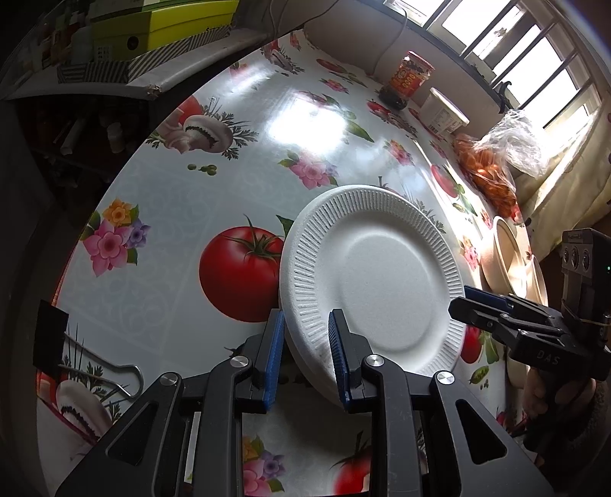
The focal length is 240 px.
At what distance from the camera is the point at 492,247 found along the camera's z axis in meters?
0.231

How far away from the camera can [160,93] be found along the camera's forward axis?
0.693 feet

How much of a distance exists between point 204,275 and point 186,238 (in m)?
0.029

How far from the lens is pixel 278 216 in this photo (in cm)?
17.8

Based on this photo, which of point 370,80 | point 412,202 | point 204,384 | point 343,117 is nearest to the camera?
point 204,384

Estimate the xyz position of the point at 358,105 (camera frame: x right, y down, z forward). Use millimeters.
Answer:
(91, -250, 325)

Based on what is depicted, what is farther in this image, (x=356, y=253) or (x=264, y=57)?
(x=264, y=57)

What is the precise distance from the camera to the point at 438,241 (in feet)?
0.645

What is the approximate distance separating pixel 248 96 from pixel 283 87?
0.069 meters

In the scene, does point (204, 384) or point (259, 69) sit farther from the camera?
point (259, 69)

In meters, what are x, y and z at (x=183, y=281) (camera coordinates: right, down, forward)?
(-0.075, 0.016, 0.133)

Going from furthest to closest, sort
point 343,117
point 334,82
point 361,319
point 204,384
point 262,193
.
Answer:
point 334,82 > point 343,117 > point 262,193 > point 361,319 > point 204,384

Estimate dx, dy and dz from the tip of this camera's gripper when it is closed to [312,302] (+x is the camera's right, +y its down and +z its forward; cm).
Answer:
(0.5, -0.8, 0.2)

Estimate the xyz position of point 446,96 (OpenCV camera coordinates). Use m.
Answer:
(0.435, -0.487, 0.489)

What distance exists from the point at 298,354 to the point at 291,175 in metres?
0.149

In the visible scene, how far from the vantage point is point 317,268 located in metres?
0.144

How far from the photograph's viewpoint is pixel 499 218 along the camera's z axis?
25.5 cm

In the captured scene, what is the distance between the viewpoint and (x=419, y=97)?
512 millimetres

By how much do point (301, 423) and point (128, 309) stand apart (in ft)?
0.426

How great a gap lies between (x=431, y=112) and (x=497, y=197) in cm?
25.3

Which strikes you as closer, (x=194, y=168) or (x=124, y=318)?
(x=124, y=318)

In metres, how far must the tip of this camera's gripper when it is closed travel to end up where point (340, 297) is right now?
0.032

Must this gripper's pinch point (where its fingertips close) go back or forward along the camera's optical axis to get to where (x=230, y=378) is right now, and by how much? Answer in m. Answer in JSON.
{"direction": "back", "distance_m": 0.063}

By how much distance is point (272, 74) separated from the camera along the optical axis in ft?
0.907

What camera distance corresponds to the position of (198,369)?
11.6 centimetres

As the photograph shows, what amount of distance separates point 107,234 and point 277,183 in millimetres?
143

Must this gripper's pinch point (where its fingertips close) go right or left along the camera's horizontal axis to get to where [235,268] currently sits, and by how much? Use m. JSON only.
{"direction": "left", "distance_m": 0.045}
